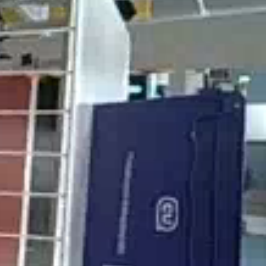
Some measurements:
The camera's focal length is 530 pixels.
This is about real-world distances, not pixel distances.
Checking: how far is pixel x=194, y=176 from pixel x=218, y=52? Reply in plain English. From pixel x=194, y=176 to pixel x=218, y=52 it is 154 centimetres.
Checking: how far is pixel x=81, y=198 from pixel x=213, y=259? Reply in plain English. From pixel x=81, y=198 to pixel x=213, y=259 it is 30 centimetres.
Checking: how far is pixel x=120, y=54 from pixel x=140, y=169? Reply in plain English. From pixel x=120, y=54 to pixel x=140, y=169 it is 46 centimetres.
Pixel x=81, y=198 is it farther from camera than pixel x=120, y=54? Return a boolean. false
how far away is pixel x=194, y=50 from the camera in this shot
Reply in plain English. Relative to the camera, pixel x=194, y=50 sits at a depth of 258 centimetres.
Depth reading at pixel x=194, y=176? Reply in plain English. In camera coordinates, pixel x=194, y=176 has a depth of 116 centimetres.
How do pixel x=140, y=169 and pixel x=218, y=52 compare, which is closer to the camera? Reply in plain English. Looking at pixel x=140, y=169 and pixel x=218, y=52, the camera sits closer to pixel x=140, y=169.
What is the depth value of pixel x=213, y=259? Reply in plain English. Seen from the camera, pixel x=213, y=259 lies at a depth of 111 centimetres.
